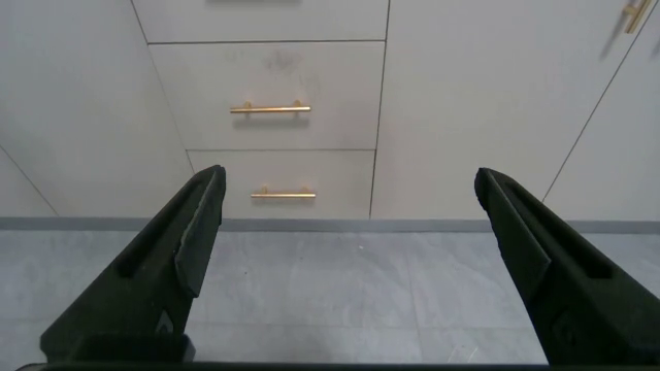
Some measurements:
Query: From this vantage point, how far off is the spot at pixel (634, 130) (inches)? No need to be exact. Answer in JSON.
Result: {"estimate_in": 28}
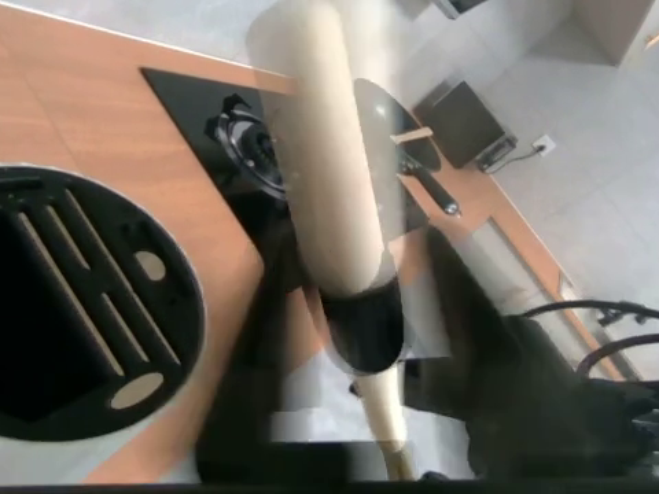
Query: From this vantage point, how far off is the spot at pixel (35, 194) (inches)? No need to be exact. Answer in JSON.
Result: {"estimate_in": 8}
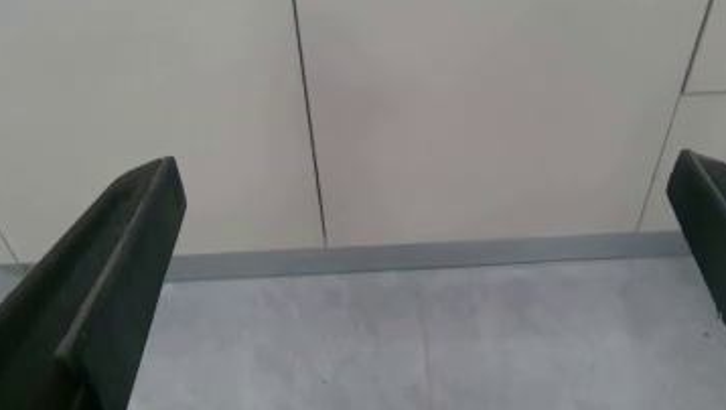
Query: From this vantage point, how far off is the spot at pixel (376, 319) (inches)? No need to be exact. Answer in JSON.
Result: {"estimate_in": 37}
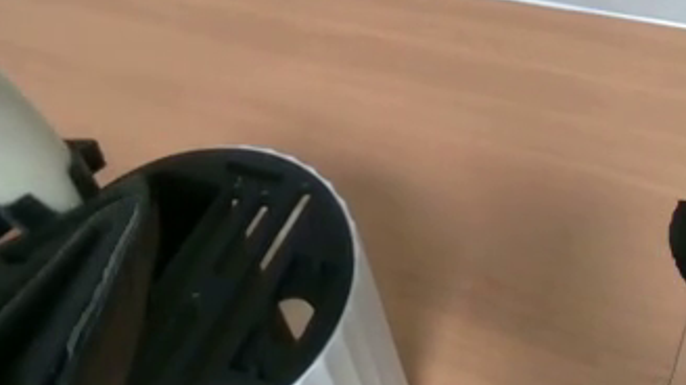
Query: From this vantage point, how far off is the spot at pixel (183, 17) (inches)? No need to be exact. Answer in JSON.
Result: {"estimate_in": 32}
